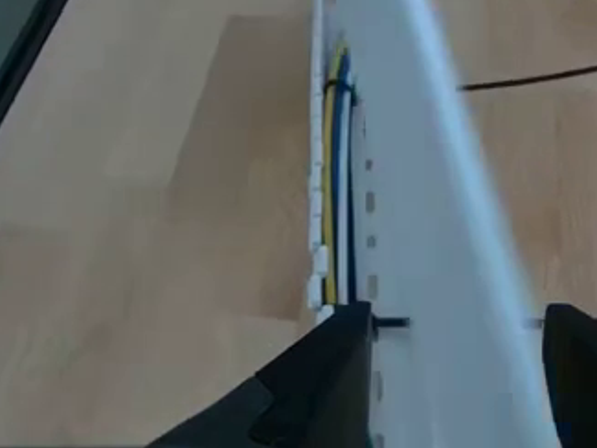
The range from the camera to pixel (179, 61) is 40.2 centimeters.
The range from the camera to pixel (546, 21) is 37.5 centimeters.
The range from the camera to pixel (146, 267) is 32.8 centimeters.
The range from the camera to pixel (348, 127) is 33.9 centimeters.
The range from the camera to pixel (144, 379) is 29.7 centimeters.
The range from the camera to pixel (359, 168) is 33.0 centimeters.
From the look of it, pixel (8, 246) is 34.8 centimeters from the camera.
